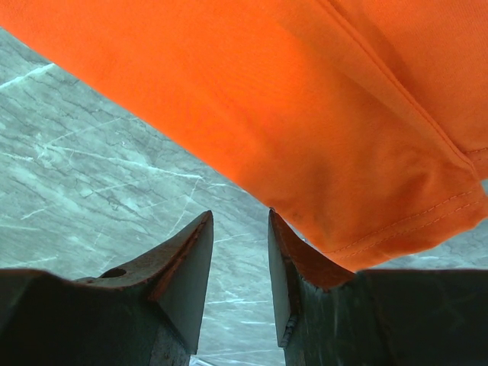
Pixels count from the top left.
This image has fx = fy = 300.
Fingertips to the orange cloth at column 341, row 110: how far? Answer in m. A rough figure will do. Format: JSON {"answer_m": 0.07}
